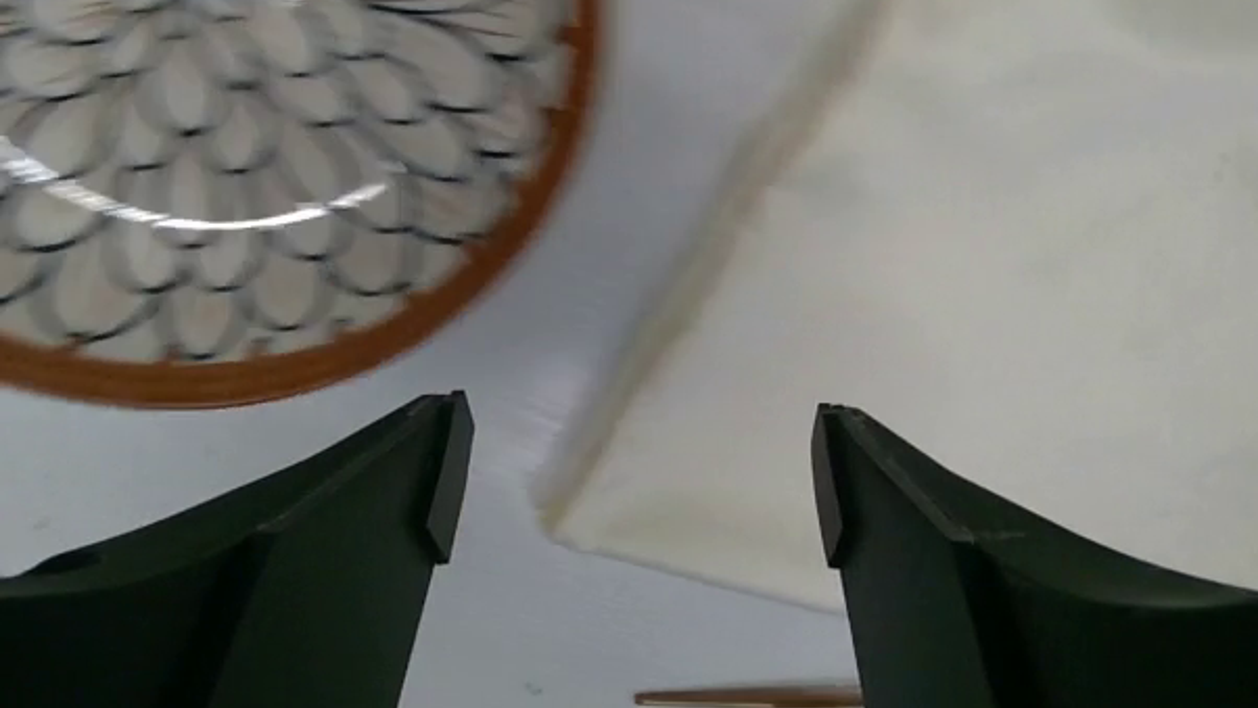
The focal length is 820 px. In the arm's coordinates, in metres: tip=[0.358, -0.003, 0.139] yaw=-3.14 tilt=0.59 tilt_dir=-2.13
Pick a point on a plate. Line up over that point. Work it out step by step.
Plate: at (276, 161)
Where the gripper would land: (517, 234)
Error right in the picture ≈ -0.066 m
Error up in the picture ≈ 0.028 m
Picture right, in the arm's axes = (cos(yaw), sin(yaw)) = (cos(-3.14), sin(-3.14)) = (-1.000, -0.002)
Picture up, in the arm's axes = (-sin(yaw), cos(yaw)) = (0.002, -1.000)
Move = error right × picture right + error up × picture up = -0.066 × (-1.000, -0.002) + 0.028 × (0.002, -1.000) = (0.066, -0.028) m
Goal = tip + move = (0.358, -0.003) + (0.066, -0.028) = (0.424, -0.031) m
Length of the move = √(0.066² + (-0.028)²) = 0.072 m
Already lined up (within 0.02 m)? 0.072 ≥ 0.02, so no
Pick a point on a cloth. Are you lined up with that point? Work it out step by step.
Cloth: at (1041, 245)
Where the gripper would land: (517, 234)
Error right in the picture ≈ 0.204 m
Error up in the picture ≈ -0.019 m
Picture right, in the arm's axes = (cos(yaw), sin(yaw)) = (cos(-3.14), sin(-3.14)) = (-1.000, -0.002)
Picture up, in the arm's axes = (-sin(yaw), cos(yaw)) = (0.002, -1.000)
Move = error right × picture right + error up × picture up = 0.204 × (-1.000, -0.002) + (-0.019) × (0.002, -1.000) = (-0.204, 0.019) m
Goal = tip + move = (0.358, -0.003) + (-0.204, 0.019) = (0.154, 0.016) m
Length of the move = √((-0.204)² + 0.019²) = 0.205 m
Lined up (within 0.02 m)? 0.205 ≥ 0.02, so no
